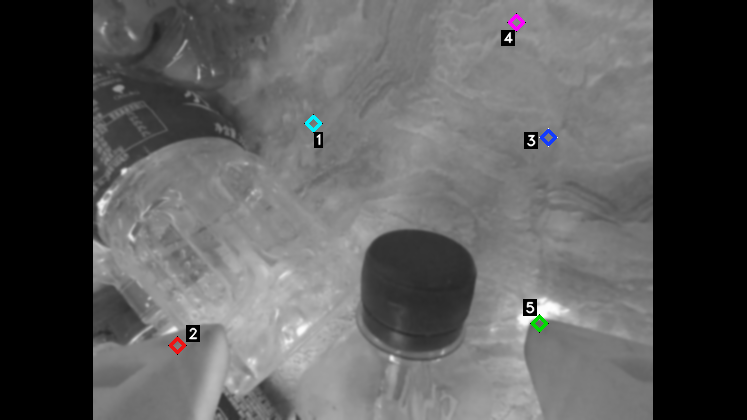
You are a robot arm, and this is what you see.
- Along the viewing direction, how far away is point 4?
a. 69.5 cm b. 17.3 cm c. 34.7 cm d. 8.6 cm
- d. 8.6 cm
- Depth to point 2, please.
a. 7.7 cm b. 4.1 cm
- a. 7.7 cm
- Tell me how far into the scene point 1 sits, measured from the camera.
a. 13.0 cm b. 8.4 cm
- a. 13.0 cm
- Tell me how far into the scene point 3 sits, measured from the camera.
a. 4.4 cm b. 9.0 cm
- b. 9.0 cm
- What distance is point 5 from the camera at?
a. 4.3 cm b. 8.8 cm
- b. 8.8 cm
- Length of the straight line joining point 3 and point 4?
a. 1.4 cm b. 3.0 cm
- b. 3.0 cm
